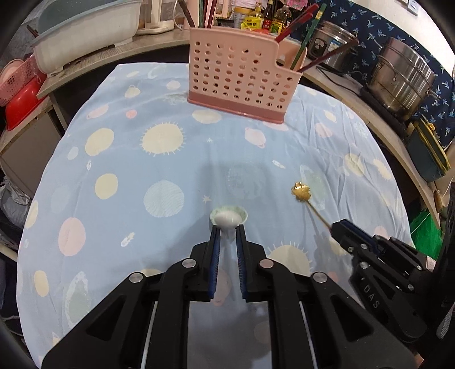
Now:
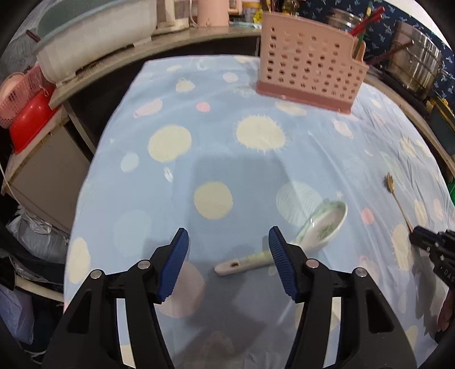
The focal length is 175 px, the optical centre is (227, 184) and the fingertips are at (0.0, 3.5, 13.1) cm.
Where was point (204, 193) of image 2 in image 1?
[102, 180]
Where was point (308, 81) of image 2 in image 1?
[232, 90]
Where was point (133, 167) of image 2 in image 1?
[74, 157]
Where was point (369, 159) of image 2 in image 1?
[274, 171]
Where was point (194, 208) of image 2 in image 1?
[93, 189]
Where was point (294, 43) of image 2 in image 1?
[215, 54]
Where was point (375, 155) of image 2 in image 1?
[289, 167]
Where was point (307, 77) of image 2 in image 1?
[230, 87]
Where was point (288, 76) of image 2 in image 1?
[212, 86]
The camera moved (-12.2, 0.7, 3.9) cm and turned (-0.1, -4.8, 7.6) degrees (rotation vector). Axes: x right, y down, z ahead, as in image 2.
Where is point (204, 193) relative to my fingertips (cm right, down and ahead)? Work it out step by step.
Match in image 1: (102, 180)
Lens distortion: too large to triangulate
Estimated depth ≈ 15.5 cm
Right of the camera = (x − centre x) × depth ÷ focal length = (204 − 227) × 15.5 ÷ 175 = -2.0 cm
Down from the camera = (y − centre y) × depth ÷ focal length = (193 − 184) × 15.5 ÷ 175 = 0.8 cm
Offset = (right, down, depth) − fingertips = (-2.0, 0.8, 15.5) − (0.0, 3.5, 13.1) = (-2.0, -2.7, 2.4) cm
Between the fingers? no
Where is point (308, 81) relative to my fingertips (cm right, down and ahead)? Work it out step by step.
Match in image 1: (232, 90)
Lens distortion: too large to triangulate
Estimated depth ≈ 22.0 cm
Right of the camera ≈ 12.8 cm
Down from the camera ≈ -16.3 cm
Offset = (right, down, depth) − fingertips = (12.8, -16.3, 22.0) − (0.0, 3.5, 13.1) = (12.8, -19.8, 8.9) cm
Between the fingers? no
